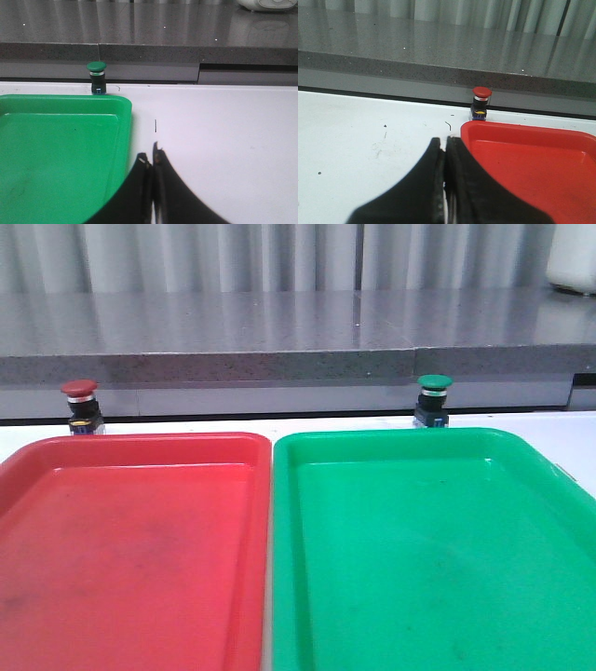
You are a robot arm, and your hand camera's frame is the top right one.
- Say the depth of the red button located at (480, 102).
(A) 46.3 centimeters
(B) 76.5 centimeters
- (A)
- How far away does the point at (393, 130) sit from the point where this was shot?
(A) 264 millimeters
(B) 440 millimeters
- (B)
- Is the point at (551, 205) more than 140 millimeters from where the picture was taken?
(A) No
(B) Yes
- (B)
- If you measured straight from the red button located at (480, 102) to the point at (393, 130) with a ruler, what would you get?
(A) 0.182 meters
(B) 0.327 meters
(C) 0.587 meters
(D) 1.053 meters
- (A)
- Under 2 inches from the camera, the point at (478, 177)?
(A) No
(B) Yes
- (A)
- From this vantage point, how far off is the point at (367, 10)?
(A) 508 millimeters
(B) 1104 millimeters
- (B)
